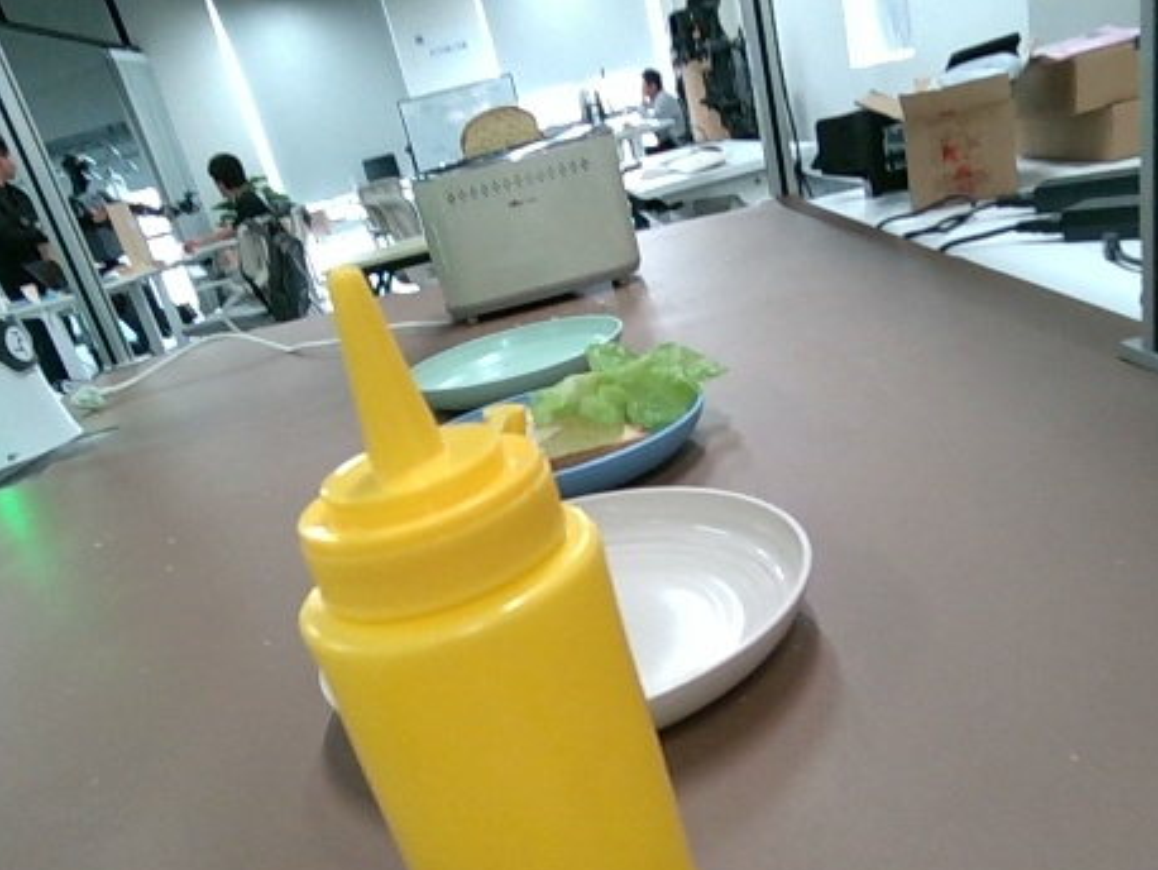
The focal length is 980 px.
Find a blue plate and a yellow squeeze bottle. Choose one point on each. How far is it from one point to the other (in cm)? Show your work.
Blue plate: at (635, 461), depth: about 54.2 cm
Yellow squeeze bottle: at (461, 620), depth: about 13.3 cm
Difference in the image plane: about 7.4 cm
Depth difference = 54.2 - 13.3 = 40.9 cm
Distance = sqrt(difference in the image plane^2 + depth difference^2) = sqrt(7.4^2 + 40.9^2) = 41.6 cm
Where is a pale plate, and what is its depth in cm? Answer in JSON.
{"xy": [557, 337], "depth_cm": 89.6}
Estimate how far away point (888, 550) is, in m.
0.421
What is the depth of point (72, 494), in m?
0.871
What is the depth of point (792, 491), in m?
0.501
